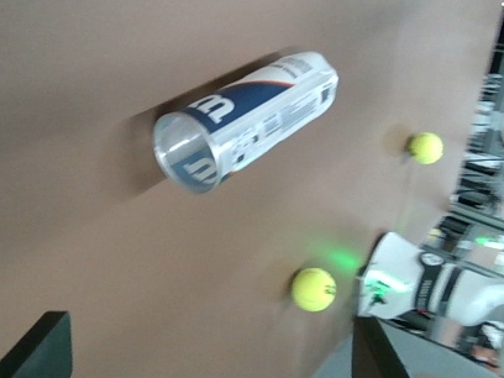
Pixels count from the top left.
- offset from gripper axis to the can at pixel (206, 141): Left by 0.02 meters; up by 0.06 meters.
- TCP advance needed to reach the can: 0.24 meters.
